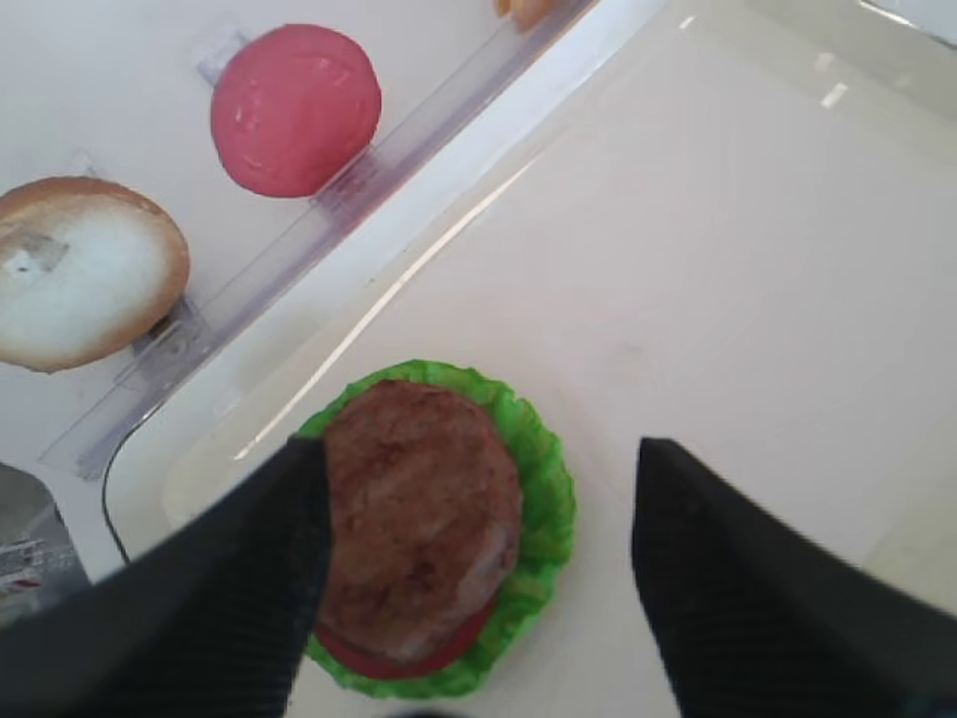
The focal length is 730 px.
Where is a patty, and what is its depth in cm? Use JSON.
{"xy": [423, 471], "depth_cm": 23.7}
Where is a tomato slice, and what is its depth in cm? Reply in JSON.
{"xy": [370, 666], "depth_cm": 24.4}
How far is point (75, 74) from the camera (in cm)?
46.9
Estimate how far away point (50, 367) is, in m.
0.341
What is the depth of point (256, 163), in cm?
32.4
